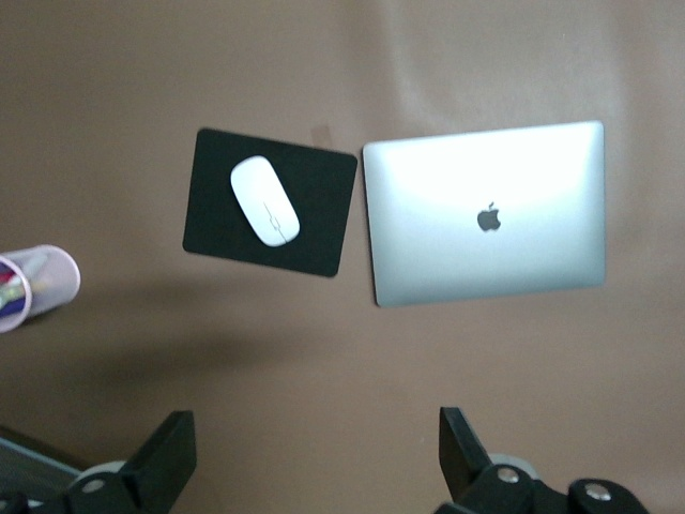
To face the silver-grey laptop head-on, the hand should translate 18.0 centimeters to the right and 9.0 centimeters up.
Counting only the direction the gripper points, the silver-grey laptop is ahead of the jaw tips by 37.5 centimeters.
